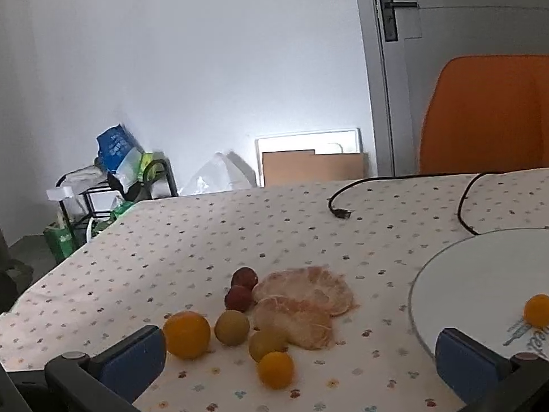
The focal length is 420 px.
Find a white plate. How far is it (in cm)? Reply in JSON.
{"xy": [476, 288], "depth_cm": 31.0}
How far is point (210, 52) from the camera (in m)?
1.742
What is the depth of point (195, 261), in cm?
45.8
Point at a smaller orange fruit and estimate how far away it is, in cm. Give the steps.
Position in the image: (275, 369)
Edge pixels: (257, 370), (294, 370)
Span in pixels = 294 - 257 = 37 px
Actual span ≈ 2.5 cm
Distance from the camera = focal length * actual span / span in pixels = 420 * 2.5 / 37 = 28.4 cm
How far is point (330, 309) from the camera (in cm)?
33.4
